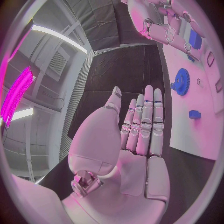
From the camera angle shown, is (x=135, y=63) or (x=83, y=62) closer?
(x=135, y=63)

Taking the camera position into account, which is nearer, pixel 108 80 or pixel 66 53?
pixel 108 80

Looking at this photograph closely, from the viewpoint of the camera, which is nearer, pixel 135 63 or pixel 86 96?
pixel 135 63

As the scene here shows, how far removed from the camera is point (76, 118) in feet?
3.500

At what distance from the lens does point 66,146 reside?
46.25 inches

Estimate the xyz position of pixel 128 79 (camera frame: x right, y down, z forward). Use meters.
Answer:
(0.212, -0.354, 0.769)

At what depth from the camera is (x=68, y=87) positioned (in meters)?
1.519

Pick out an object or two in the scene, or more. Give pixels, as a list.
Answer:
- gear (180, 81)

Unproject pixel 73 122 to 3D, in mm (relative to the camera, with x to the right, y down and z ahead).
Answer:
(-789, 149, 1093)

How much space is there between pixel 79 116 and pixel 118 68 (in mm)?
937

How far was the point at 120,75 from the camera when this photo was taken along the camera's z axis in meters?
0.838

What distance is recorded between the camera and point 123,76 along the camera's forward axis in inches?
32.09

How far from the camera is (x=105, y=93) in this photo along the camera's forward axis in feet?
2.926

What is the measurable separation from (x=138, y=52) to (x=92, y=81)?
0.907 m

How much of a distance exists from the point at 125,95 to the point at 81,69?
148.4 centimetres

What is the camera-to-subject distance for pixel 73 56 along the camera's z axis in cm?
157.3

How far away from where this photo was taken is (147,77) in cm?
66.3

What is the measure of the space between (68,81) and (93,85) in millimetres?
1180
